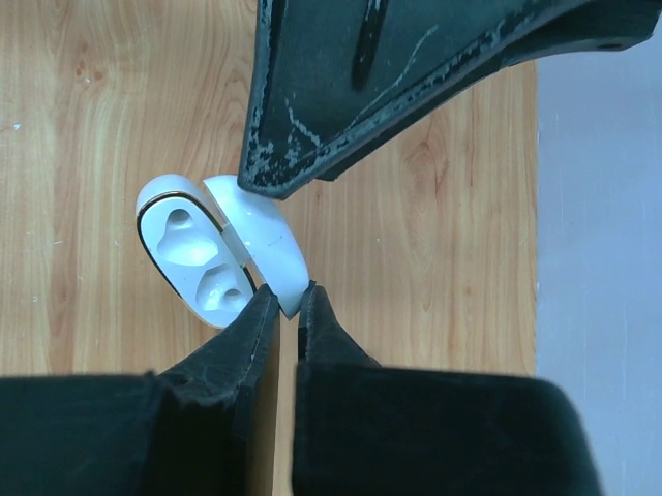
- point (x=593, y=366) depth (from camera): 42.8 centimetres
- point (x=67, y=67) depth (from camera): 26.6 centimetres
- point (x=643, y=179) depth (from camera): 39.9 centimetres
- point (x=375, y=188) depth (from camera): 38.0 centimetres
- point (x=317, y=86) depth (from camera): 9.7 centimetres
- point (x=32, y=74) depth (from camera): 25.6 centimetres
